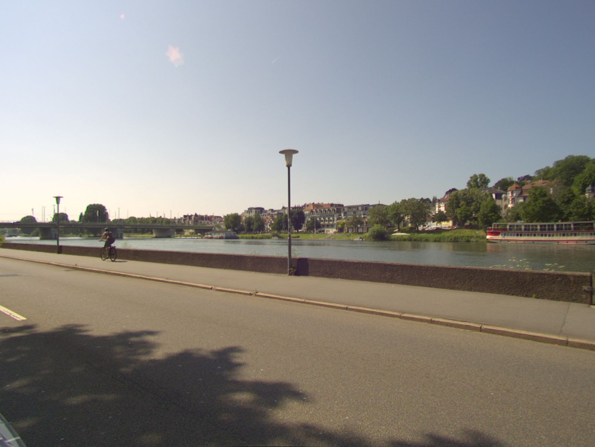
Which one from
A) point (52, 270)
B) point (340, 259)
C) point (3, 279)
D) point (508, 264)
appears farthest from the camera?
point (52, 270)

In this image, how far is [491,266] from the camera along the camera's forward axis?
8.75m

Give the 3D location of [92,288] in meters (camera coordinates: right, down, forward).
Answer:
(-5.68, 1.74, 10.00)

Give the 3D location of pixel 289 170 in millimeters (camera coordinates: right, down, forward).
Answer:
(-281, -1671, 12039)

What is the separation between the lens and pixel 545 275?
7.87 m

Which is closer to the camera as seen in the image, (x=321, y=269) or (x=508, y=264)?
(x=508, y=264)

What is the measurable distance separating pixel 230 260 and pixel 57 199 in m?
18.6

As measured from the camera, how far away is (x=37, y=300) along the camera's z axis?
797 cm

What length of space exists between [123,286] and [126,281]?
1.56m

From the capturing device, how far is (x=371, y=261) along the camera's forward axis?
10.4 m

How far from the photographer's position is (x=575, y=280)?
751cm

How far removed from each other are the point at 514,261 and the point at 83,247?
23.3 m

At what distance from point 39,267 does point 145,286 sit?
10.6 m

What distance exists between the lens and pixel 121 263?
58.5 ft

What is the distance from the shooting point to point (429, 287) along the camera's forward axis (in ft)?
30.5

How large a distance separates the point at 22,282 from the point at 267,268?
7805 millimetres

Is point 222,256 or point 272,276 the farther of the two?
point 222,256

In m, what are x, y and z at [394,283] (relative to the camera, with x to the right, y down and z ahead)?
(2.53, 1.51, 9.84)

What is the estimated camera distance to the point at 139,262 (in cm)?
1806

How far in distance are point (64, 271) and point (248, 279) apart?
9.80m

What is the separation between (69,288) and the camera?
9927 millimetres

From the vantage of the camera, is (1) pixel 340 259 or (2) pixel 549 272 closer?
(2) pixel 549 272

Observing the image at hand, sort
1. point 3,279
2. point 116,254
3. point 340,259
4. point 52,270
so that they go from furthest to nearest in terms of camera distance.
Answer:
point 116,254 → point 52,270 → point 3,279 → point 340,259
